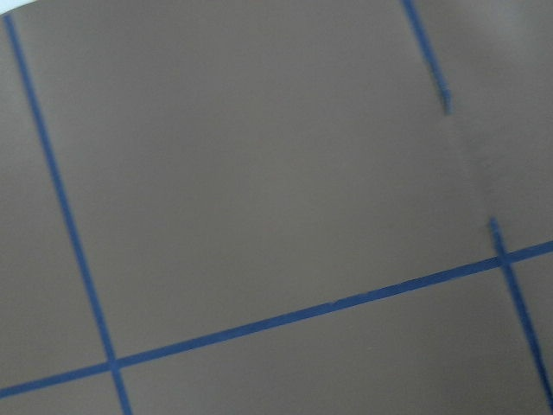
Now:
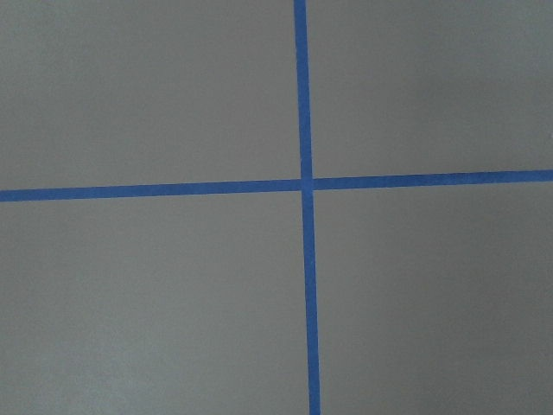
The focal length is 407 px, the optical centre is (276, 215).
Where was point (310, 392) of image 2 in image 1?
out of view
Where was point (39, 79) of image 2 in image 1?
out of view
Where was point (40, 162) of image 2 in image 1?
out of view
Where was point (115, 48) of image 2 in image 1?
out of view
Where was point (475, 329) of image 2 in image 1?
out of view
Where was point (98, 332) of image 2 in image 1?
out of view
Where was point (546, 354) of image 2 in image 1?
out of view
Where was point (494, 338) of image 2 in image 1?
out of view
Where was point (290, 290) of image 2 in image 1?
out of view
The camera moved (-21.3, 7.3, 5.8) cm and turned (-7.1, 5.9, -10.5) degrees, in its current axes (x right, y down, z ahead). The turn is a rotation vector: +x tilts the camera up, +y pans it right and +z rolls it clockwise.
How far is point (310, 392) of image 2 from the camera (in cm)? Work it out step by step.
In image 1: out of view, so can't triangulate
Depth by eye: about 36.6 cm
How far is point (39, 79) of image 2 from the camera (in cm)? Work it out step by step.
In image 1: out of view, so can't triangulate
Depth by eye: about 34.0 cm
